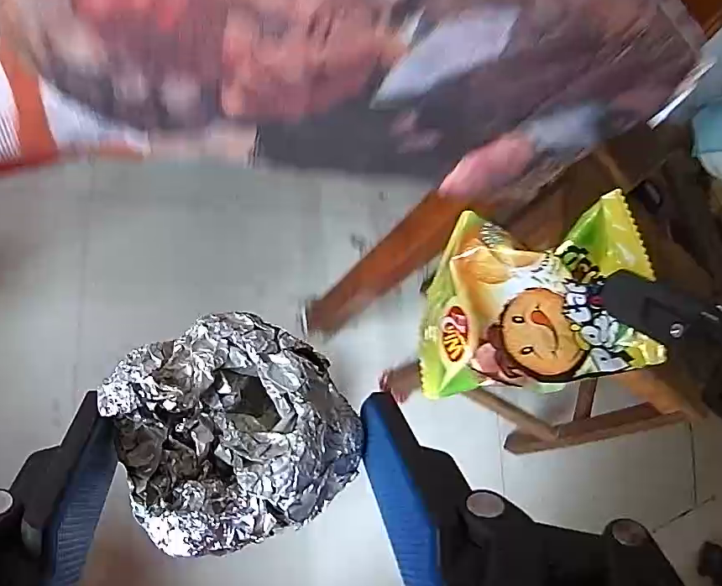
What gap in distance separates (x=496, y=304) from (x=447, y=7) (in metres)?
0.139

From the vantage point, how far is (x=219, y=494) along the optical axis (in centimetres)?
9.9

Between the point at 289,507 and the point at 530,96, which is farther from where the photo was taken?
the point at 530,96

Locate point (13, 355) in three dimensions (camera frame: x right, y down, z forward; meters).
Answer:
(-0.489, 0.096, 0.618)

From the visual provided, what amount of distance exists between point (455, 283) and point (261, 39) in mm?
138

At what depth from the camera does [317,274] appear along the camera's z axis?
2.895 ft

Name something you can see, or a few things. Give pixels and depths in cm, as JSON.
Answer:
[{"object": "pale tiled floor", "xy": [71, 254], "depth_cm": 70.4}, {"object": "bench leg", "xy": [374, 270], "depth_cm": 64.1}, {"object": "crumpled foil ball", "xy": [231, 430], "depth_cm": 10.4}]

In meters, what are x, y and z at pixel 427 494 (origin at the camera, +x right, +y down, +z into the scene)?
(0.013, 0.035, 0.086)

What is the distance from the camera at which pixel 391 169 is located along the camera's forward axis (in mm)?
341

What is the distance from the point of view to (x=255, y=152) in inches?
11.64

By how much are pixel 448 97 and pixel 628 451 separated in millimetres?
1167

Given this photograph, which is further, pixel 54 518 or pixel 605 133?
pixel 605 133

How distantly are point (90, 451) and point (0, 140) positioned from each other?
9.20 inches

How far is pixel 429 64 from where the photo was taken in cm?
24.8

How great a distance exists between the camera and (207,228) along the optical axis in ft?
2.686

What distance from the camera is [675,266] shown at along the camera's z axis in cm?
63.9

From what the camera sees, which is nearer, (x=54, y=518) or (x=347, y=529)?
(x=54, y=518)

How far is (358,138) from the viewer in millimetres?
300
